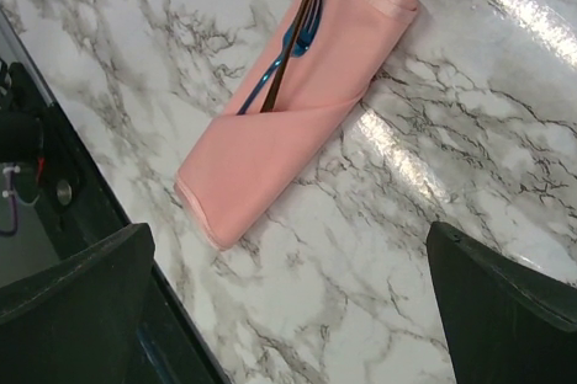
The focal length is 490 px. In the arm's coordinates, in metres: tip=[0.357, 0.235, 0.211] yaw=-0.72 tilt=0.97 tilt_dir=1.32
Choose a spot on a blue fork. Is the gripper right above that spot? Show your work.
Blue fork: pixel (313, 14)
Where the gripper would land: (463, 186)
Error right in the picture ≈ -0.098 m
Error up in the picture ≈ 0.120 m
Picture right, in the arm's axes = (cos(yaw), sin(yaw)) = (cos(-0.72), sin(-0.72)) = (0.752, -0.659)
Picture up, in the arm's axes = (-sin(yaw), cos(yaw)) = (0.659, 0.752)
Move = error right × picture right + error up × picture up = -0.098 × (0.752, -0.659) + 0.120 × (0.659, 0.752) = (0.005, 0.155) m
New position = tip + move = (0.357, 0.235) + (0.005, 0.155) = (0.362, 0.390) m
Distance to move = √(0.005² + 0.155²) = 0.155 m
Lined up (within 0.02 m)? 0.155 ≥ 0.02, so no
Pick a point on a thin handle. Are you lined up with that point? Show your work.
Thin handle: pixel (270, 100)
Where the gripper would land: (463, 186)
Error right in the picture ≈ -0.137 m
Error up in the picture ≈ 0.062 m
Picture right, in the arm's axes = (cos(yaw), sin(yaw)) = (cos(-0.72), sin(-0.72)) = (0.752, -0.659)
Picture up, in the arm's axes = (-sin(yaw), cos(yaw)) = (0.659, 0.752)
Move = error right × picture right + error up × picture up = -0.137 × (0.752, -0.659) + 0.062 × (0.659, 0.752) = (-0.062, 0.137) m
New position = tip + move = (0.357, 0.235) + (-0.062, 0.137) = (0.295, 0.372) m
Distance to move = √((-0.062)² + 0.137²) = 0.150 m
Lined up (within 0.02 m)? 0.150 ≥ 0.02, so no
